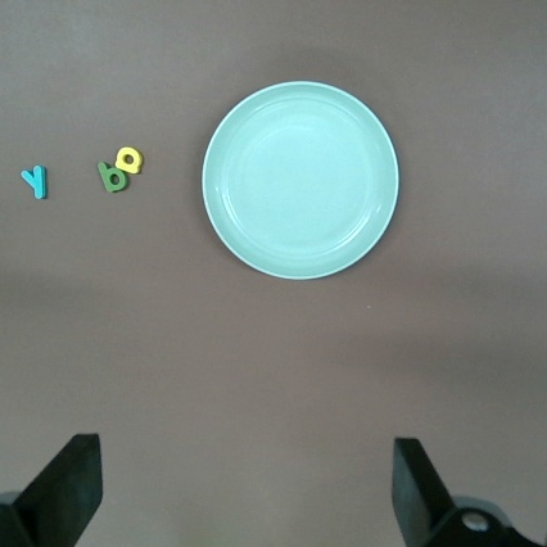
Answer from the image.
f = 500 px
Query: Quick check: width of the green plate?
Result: 19.6 centimetres.
